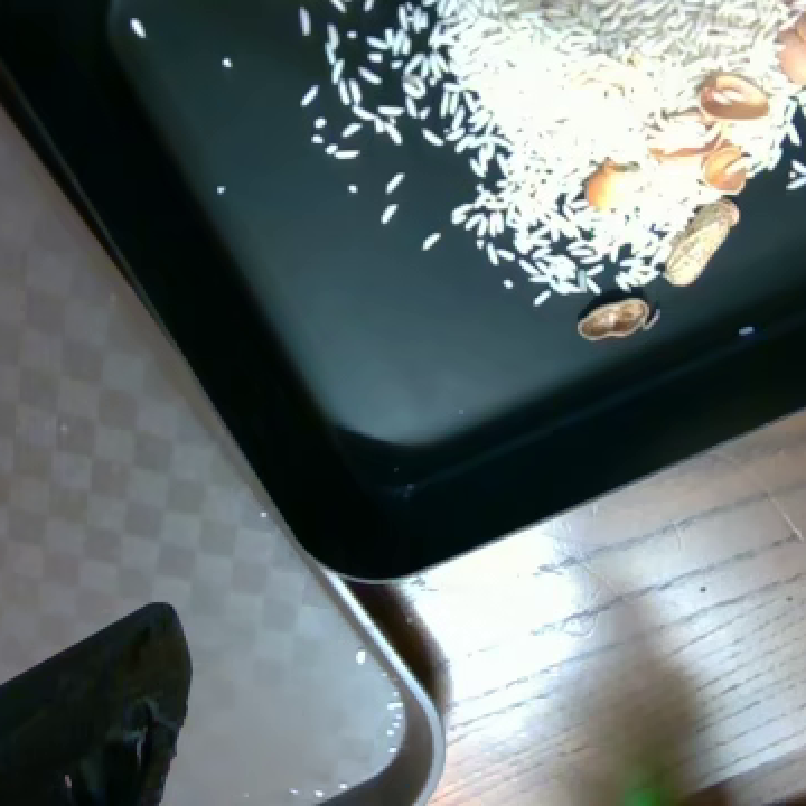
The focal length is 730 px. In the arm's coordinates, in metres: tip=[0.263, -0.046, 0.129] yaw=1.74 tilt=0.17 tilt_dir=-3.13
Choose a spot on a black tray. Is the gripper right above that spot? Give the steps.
Black tray: at (435, 422)
Spot straight below the gripper: (501, 395)
Offset right in the picture ≈ -0.021 m
Offset up in the picture ≈ -0.010 m
Picture right, in the arm's axes = (cos(yaw), sin(yaw)) = (cos(1.74), sin(1.74)) = (-0.168, 0.986)
Picture up, in the arm's axes = (-sin(yaw), cos(yaw)) = (-0.986, -0.168)
Move = offset right · picture right + offset up · picture up = -0.021 · (-0.168, 0.986) + (-0.010) · (-0.986, -0.168) = (0.013, -0.019) m
Goal = tip + move = (0.263, -0.046) + (0.013, -0.019) = (0.276, -0.065) m
Distance to move = √(0.013² + (-0.019)²) = 0.023 m
Lined up (within 0.02 m)? 0.023 ≥ 0.02, so no
